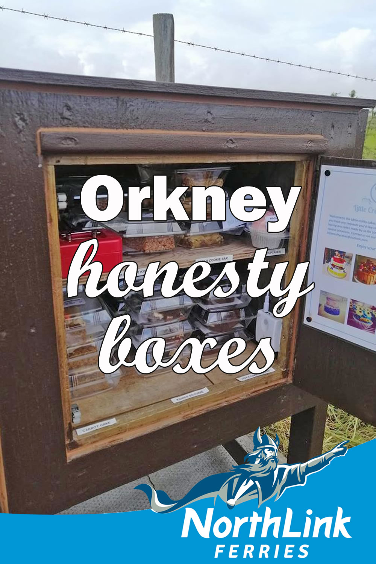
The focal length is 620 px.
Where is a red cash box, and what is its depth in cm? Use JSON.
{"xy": [102, 253], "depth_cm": 120.6}
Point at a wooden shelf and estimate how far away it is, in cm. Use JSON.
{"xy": [199, 253], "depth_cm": 134.4}
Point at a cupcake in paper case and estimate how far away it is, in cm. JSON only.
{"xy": [263, 233], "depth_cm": 132.6}
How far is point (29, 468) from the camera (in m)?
1.067
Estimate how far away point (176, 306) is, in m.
1.449
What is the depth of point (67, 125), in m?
0.971
